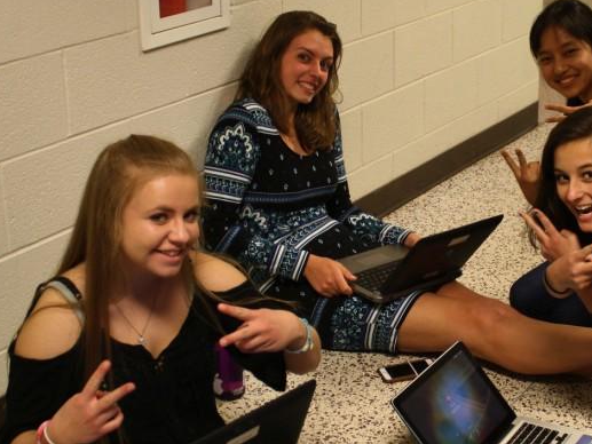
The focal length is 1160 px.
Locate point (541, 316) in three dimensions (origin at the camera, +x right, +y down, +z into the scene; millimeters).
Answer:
(562, 216, 2642)

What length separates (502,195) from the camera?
374 cm

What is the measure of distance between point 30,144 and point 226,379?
0.64m

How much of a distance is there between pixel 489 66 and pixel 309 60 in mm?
1539

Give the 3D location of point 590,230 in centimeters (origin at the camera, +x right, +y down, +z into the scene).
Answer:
(53, 2, 209)

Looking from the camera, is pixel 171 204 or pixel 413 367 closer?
pixel 171 204

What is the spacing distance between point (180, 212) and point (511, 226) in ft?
6.23

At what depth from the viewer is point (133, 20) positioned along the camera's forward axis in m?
2.50

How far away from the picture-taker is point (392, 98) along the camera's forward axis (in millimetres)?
3509

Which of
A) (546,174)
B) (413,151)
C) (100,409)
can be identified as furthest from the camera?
(413,151)

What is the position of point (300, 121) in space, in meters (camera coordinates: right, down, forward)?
(0.01, -0.24, 2.76)

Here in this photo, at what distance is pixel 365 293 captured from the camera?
8.61 feet

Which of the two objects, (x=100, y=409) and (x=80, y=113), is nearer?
(x=100, y=409)

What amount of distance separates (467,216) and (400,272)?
1.02 m

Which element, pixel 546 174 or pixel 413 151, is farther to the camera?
pixel 413 151

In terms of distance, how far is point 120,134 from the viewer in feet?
8.24

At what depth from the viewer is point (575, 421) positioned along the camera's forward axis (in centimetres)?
239

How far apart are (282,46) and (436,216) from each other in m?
1.01

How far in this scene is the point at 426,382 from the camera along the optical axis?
2194 millimetres

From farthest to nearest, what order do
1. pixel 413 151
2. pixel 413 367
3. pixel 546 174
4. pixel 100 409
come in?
pixel 413 151, pixel 413 367, pixel 546 174, pixel 100 409

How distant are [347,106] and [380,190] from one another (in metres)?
0.36

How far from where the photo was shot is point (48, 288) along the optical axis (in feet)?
5.73

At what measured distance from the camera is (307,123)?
2.75m
